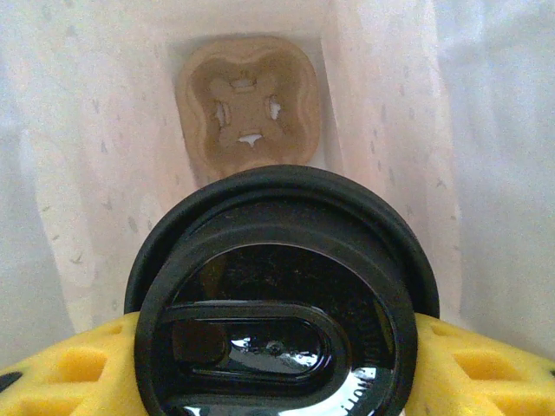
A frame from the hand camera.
<question>If you swept your eyes down from the top edge of the picture, which of the takeout coffee or the moulded pulp carrier would you come to first?</question>
<answer>the moulded pulp carrier</answer>
<question>Moving straight at a fixed speed, which of the takeout coffee or the moulded pulp carrier would take the camera more seconds to touch?</question>
<answer>the moulded pulp carrier</answer>
